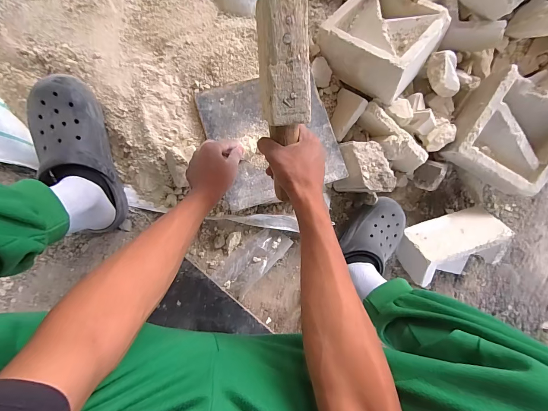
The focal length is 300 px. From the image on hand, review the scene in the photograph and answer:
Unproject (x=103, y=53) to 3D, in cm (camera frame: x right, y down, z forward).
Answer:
(-31.5, -28.1, 54.4)

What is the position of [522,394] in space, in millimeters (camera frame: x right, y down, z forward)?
(214, 163, 255)

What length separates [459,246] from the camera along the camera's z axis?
1.990ft

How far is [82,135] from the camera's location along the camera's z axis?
1.598ft

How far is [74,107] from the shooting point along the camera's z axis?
48.3cm

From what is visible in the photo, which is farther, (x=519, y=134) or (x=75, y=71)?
(x=519, y=134)

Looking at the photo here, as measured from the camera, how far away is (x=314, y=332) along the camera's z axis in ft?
1.04

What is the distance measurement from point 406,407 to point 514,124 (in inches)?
23.42

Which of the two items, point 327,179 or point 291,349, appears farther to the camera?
point 327,179

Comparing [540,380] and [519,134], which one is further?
[519,134]

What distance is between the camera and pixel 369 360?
28.7cm

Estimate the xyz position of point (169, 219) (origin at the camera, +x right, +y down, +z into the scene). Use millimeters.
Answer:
(-134, 18, 377)

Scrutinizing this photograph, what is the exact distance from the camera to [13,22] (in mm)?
551

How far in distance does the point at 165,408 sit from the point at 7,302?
47.5 centimetres

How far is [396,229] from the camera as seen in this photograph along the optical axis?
636 millimetres

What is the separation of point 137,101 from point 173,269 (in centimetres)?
35.9

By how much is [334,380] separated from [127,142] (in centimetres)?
51.8

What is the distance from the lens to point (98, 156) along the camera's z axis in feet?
1.64

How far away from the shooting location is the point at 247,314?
51.8 centimetres

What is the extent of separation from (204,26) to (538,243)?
941 mm

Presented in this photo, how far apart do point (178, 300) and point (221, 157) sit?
248 mm

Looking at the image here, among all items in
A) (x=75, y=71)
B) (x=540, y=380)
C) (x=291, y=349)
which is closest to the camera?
(x=540, y=380)

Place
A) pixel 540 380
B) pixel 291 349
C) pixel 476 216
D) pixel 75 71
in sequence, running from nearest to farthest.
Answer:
pixel 540 380 < pixel 291 349 < pixel 75 71 < pixel 476 216
